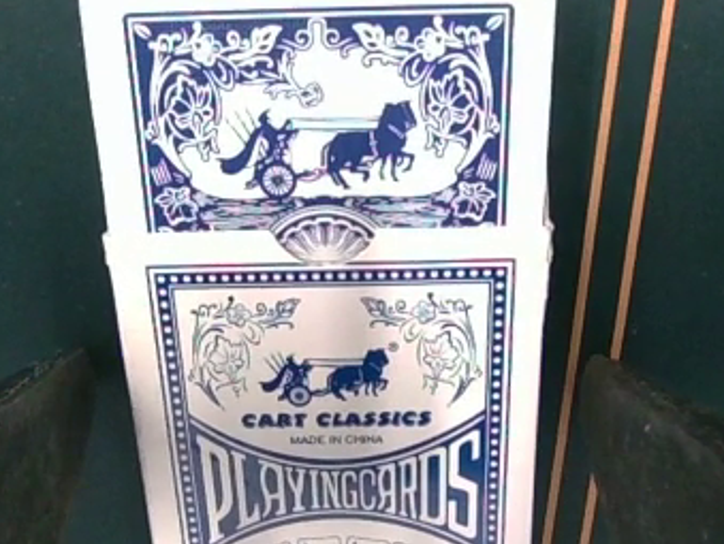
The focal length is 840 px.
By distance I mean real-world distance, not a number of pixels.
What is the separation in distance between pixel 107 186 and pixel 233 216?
0.062 ft

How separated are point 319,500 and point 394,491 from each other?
0.012 metres

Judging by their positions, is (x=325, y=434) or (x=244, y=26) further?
(x=325, y=434)

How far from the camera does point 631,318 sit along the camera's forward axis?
0.483 feet

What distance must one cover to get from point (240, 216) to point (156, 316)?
21 millimetres

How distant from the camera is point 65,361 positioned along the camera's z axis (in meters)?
0.136

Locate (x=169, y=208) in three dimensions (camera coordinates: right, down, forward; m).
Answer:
(-0.028, -0.009, 0.122)

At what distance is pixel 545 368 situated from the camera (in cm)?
15.0

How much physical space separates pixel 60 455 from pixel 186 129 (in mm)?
54

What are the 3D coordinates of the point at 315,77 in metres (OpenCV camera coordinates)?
(-0.006, -0.027, 0.115)

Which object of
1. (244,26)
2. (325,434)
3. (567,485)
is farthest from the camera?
(567,485)

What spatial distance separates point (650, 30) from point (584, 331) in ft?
0.169

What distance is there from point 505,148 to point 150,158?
0.050m

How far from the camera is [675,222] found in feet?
0.461

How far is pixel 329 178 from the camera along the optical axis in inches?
4.71

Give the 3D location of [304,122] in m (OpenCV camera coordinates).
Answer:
(-0.008, -0.021, 0.117)

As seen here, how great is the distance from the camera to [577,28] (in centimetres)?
13.0

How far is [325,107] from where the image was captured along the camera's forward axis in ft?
0.380

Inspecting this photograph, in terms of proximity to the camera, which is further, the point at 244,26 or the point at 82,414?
the point at 82,414

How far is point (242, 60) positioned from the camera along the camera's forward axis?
0.374 ft

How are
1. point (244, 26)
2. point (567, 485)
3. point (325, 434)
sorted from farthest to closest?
point (567, 485), point (325, 434), point (244, 26)

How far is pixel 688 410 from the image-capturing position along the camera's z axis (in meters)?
0.115
